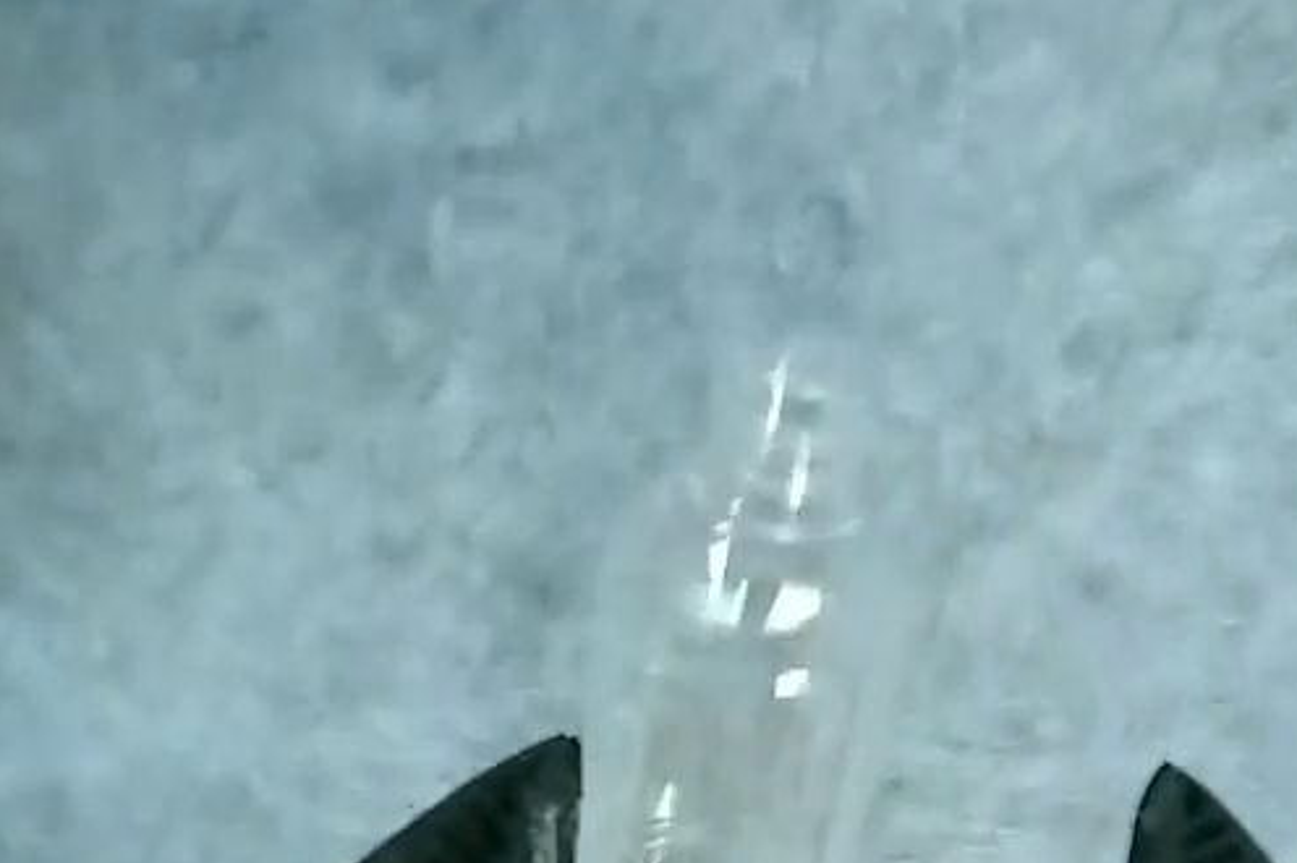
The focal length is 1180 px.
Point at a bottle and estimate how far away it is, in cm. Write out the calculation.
Pixel: (743, 647)
Opposite edges: (585, 718), (882, 739)
Apparent span = √((882 - 585)² + (739 - 718)²) = 298 px
Real span ≈ 4.7 cm
Depth = focal length · real span / apparent span = 1180 · 4.7 / 298 = 18.6 cm
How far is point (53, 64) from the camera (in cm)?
14.2
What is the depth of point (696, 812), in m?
0.193
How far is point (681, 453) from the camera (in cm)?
16.2
